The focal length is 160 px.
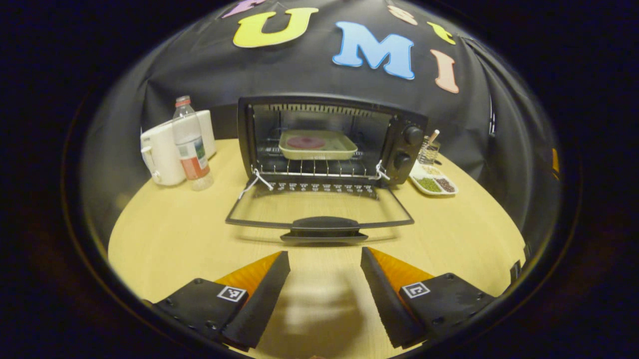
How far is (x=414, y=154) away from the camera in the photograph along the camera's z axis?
10.45 inches

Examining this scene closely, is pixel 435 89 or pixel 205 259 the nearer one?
pixel 205 259

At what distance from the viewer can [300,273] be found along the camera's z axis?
0.544 ft

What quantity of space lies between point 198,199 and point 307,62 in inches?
22.52

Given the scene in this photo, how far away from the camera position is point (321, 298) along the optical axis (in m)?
0.138

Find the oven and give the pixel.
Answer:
[329,142]

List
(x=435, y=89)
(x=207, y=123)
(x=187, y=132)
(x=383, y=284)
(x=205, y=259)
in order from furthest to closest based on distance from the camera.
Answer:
1. (x=435, y=89)
2. (x=207, y=123)
3. (x=187, y=132)
4. (x=205, y=259)
5. (x=383, y=284)

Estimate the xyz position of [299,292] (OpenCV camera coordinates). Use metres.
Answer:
(-0.023, 0.146, 0.143)

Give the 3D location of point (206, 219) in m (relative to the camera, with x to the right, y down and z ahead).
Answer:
(-0.196, 0.073, 0.222)

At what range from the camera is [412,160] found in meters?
0.271

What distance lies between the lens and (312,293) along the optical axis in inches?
5.63

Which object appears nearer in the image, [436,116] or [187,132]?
[187,132]

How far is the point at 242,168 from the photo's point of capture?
0.373 metres

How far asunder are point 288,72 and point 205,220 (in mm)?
555

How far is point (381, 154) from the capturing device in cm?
28.4

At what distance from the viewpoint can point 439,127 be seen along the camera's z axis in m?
0.560

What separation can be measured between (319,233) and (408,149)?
0.747 ft

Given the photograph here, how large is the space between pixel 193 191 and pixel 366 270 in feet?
1.215
